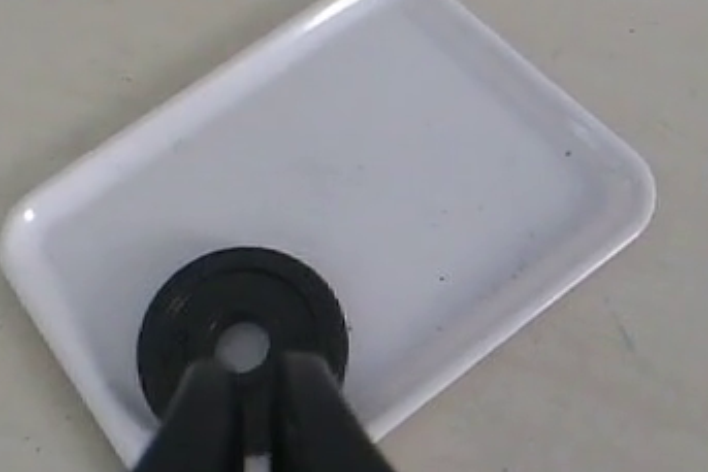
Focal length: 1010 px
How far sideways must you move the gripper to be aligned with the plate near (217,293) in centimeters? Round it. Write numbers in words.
Left one centimetre

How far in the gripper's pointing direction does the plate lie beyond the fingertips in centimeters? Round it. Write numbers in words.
Thirty-one centimetres

